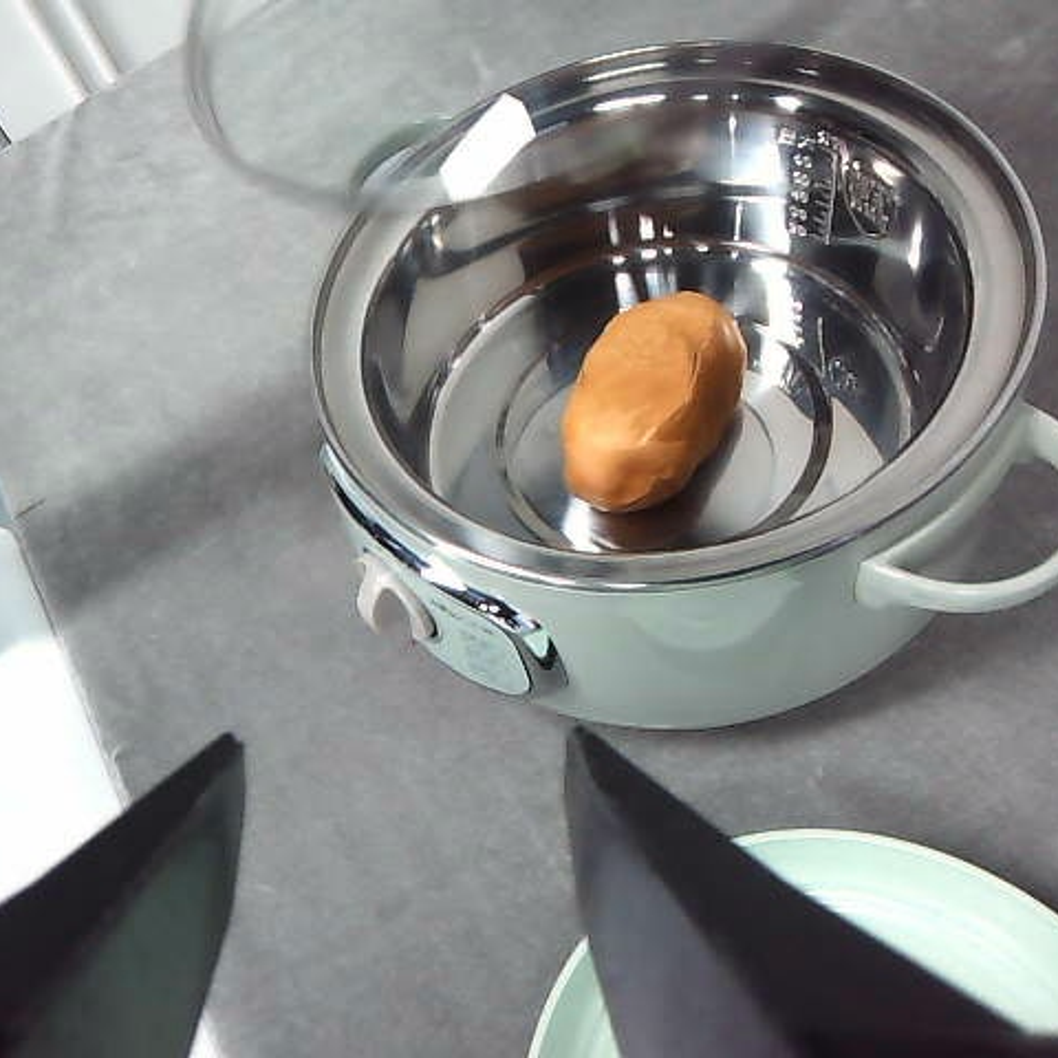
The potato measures 5.9cm across.
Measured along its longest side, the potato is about 8.8cm.
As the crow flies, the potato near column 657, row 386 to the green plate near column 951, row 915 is 20.0cm.
